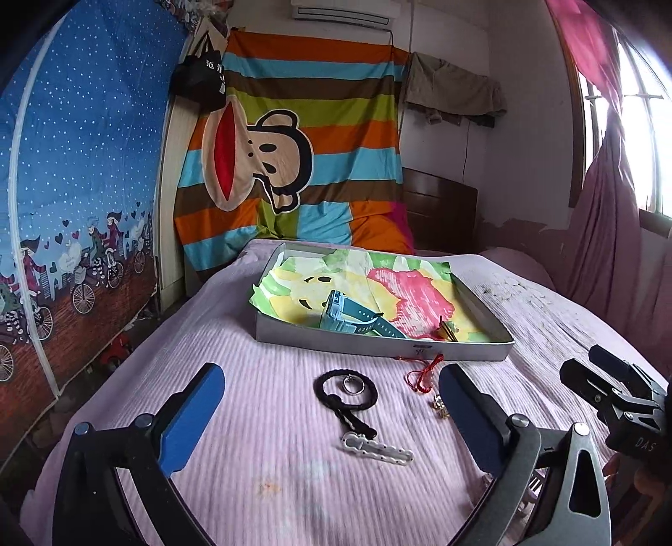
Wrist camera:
If you stretched a string from the surface at x=392, y=403 straight to the surface at x=166, y=376, how long would it be? [inches] Answer in JSON. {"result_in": 7.8}
What's the camera's distance to the surface at x=166, y=376? [inches] Answer in JSON. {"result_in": 6.8}
What is the distance between the surface at x=301, y=198 and the surface at x=477, y=368, measured point to point? [inches] Answer in JSON. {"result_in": 50.4}
In this picture, how far from the camera is the surface at x=392, y=403? [inches] Answer in JSON. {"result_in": 8.5}
Report the point-to-point distance between the surface at x=254, y=320 and the surface at x=534, y=194. [inches] Answer in JSON. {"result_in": 63.8}
